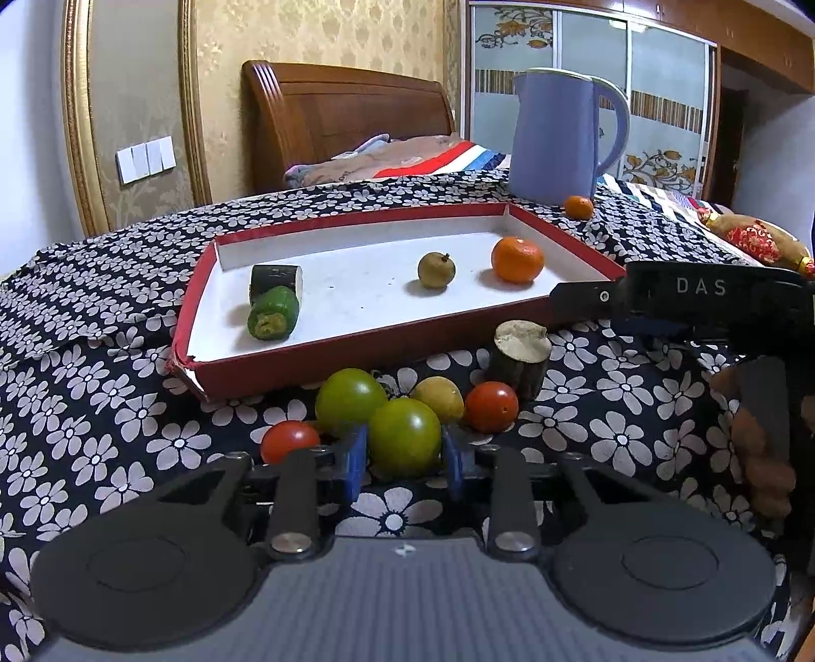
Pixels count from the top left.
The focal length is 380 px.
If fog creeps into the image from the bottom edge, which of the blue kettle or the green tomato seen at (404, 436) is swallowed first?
The green tomato.
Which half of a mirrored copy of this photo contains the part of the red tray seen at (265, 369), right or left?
Right.
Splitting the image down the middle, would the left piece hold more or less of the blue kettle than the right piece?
Less.
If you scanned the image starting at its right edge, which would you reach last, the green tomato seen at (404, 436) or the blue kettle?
The green tomato.
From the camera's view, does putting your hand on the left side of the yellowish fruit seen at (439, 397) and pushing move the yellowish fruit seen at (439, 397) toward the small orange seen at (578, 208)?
Yes.
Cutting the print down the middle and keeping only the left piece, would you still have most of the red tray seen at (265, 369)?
Yes.
